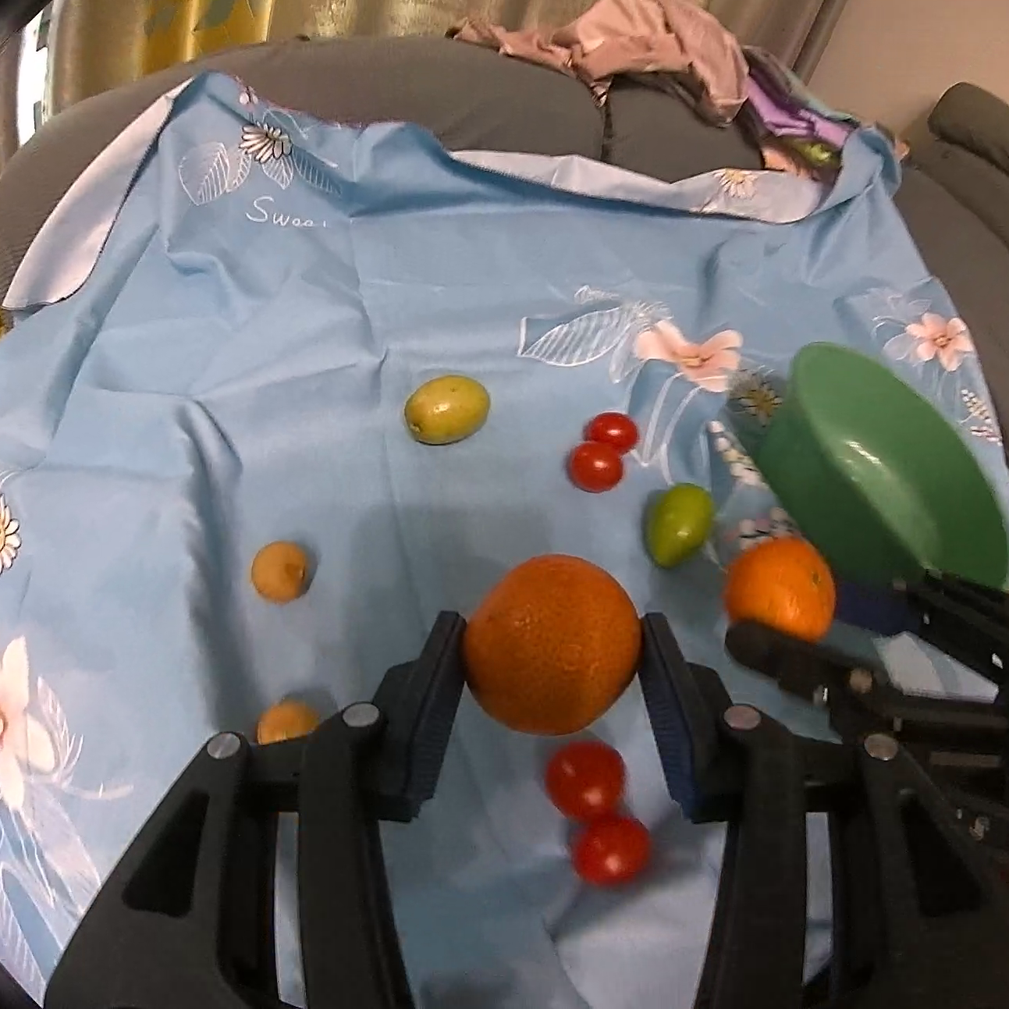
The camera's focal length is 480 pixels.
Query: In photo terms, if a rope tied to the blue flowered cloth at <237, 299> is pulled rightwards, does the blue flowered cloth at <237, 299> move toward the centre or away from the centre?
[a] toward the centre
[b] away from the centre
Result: [a] toward the centre
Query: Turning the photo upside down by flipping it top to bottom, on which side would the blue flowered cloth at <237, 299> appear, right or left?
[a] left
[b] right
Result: [a] left
